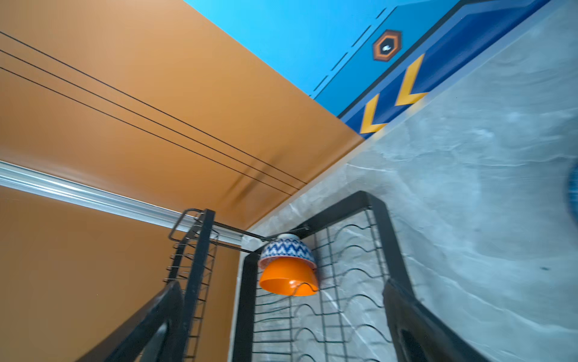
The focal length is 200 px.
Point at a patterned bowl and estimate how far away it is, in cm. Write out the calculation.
Pixel: (287, 246)
Opposite edges: (262, 251), (311, 251)
Span in the image = 311 - 262 = 49 px
Physical span ≈ 9.2 cm
Distance from the camera = focal length · physical span / span in the image = 200 · 9.2 / 49 = 37.6 cm
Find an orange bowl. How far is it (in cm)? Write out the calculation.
Pixel: (287, 274)
Opposite edges: (262, 274), (316, 278)
Span in the image = √((316 - 262)² + (278 - 274)²) = 54 px
Physical span ≈ 10.0 cm
Distance from the camera = focal length · physical span / span in the image = 200 · 10.0 / 54 = 37.0 cm
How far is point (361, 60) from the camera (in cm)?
34.0
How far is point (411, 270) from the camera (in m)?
0.283
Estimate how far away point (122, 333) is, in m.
0.065
